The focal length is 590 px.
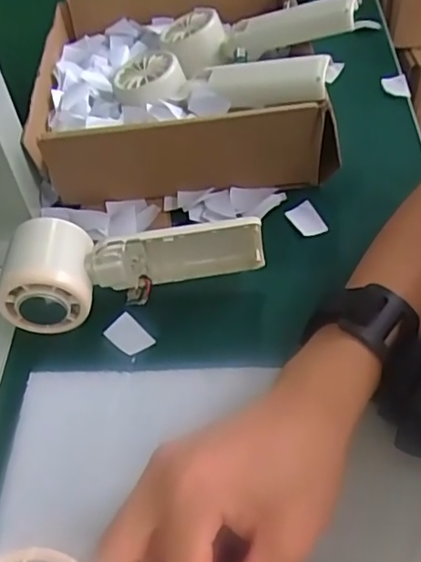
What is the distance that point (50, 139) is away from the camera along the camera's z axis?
39.6 centimetres

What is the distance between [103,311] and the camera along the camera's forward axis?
1.256 ft

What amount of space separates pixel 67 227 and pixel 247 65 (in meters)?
0.182

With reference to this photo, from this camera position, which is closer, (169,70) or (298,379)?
(298,379)

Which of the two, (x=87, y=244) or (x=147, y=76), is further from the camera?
(x=147, y=76)

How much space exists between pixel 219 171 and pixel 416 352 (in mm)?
204

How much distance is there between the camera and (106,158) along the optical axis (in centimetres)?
41.1

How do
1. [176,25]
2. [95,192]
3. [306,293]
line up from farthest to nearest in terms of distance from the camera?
[176,25] > [95,192] > [306,293]

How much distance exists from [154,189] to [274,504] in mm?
269

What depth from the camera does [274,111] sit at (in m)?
0.400

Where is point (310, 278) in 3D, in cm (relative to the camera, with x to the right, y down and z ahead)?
(6.7, -0.2, 39.1)

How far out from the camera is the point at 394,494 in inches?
11.54

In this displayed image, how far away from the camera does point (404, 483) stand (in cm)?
29.5

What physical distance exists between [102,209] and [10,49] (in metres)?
0.377

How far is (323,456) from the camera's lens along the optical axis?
25.4 centimetres

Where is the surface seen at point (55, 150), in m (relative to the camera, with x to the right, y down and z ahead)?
(-0.106, -0.089, 0.403)

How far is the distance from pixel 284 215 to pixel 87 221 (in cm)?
14.5

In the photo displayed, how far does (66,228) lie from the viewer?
37.6cm

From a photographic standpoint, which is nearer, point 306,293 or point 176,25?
point 306,293

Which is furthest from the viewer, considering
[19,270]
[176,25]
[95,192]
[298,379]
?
[176,25]

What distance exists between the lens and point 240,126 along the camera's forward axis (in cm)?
40.3

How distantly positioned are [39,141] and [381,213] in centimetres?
25.5

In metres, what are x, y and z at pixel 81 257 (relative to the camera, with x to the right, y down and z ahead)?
(-0.081, -0.015, 0.373)
